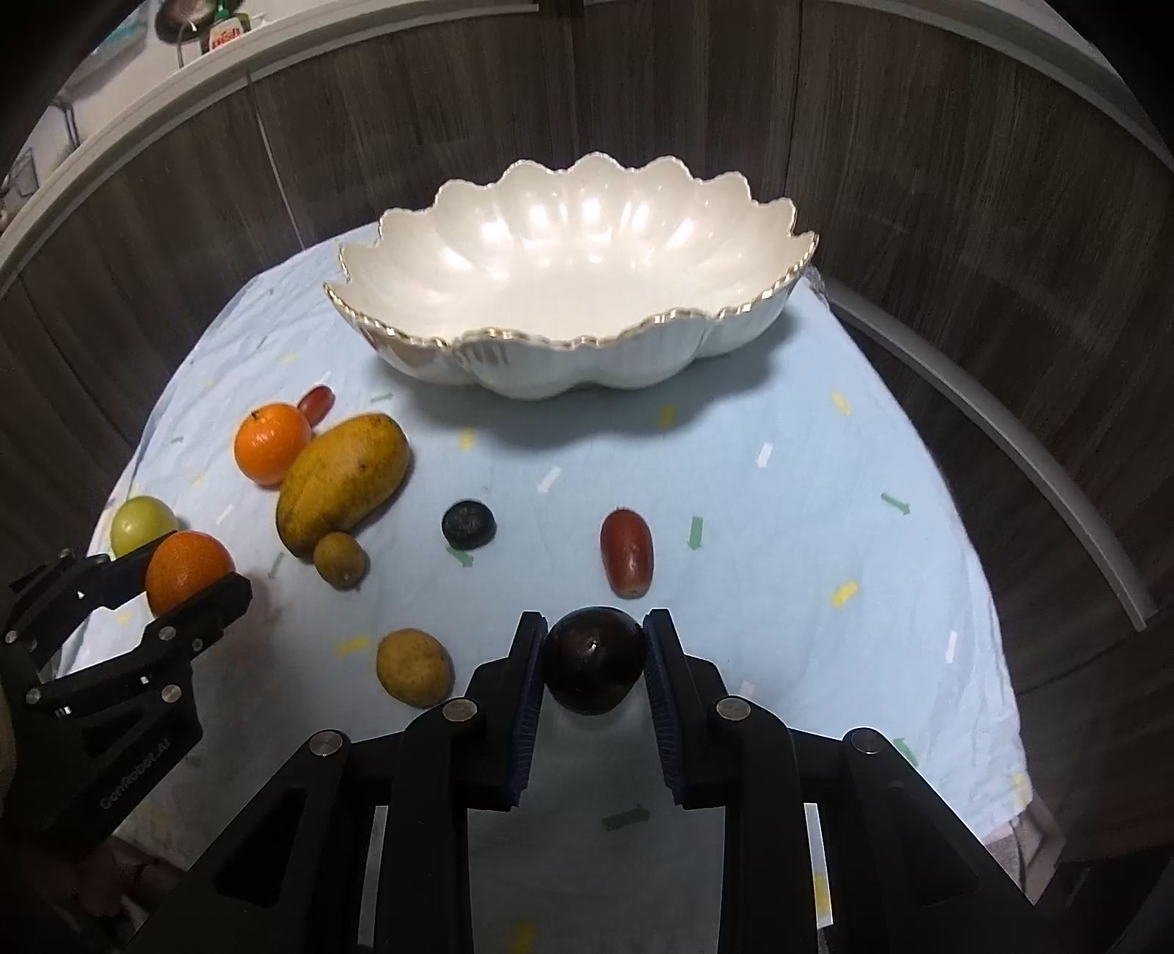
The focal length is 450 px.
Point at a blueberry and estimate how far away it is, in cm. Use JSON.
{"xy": [467, 525], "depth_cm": 17.2}
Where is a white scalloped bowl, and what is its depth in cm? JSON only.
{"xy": [540, 282], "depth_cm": 28.2}
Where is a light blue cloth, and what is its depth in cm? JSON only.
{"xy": [797, 521], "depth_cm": 17.2}
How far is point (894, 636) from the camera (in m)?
0.139
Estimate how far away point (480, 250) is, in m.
0.303
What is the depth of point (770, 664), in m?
0.140
